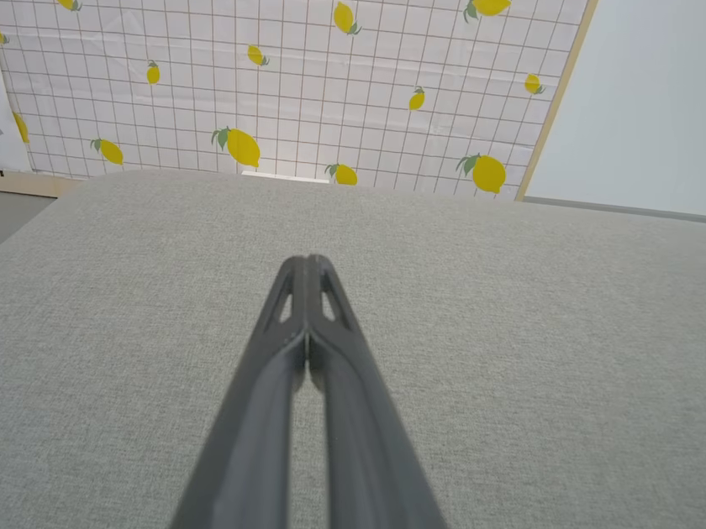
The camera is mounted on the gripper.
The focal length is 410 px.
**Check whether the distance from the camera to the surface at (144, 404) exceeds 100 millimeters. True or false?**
true

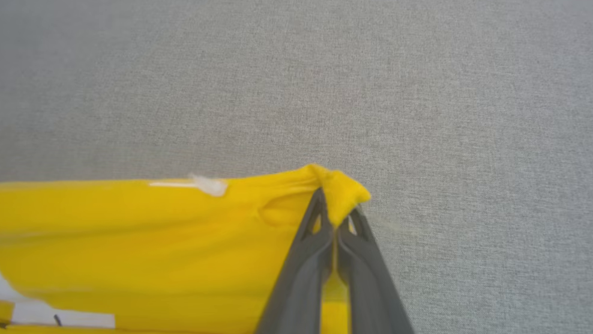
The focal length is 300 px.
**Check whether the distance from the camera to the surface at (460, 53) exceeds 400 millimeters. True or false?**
false

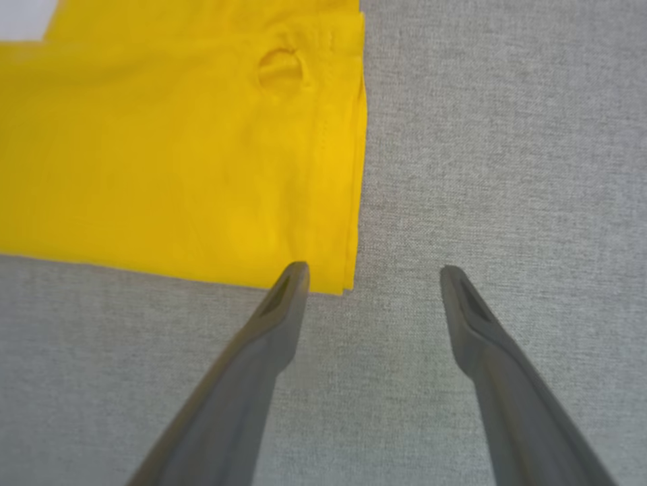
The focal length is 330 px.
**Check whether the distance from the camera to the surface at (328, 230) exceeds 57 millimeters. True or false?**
true

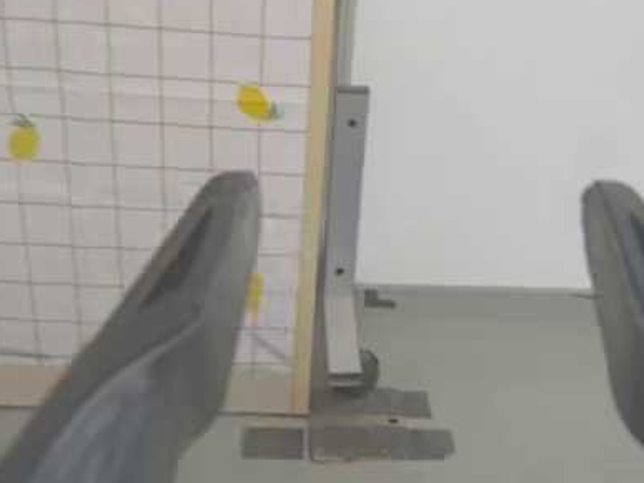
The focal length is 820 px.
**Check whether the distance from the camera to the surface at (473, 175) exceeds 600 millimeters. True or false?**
true

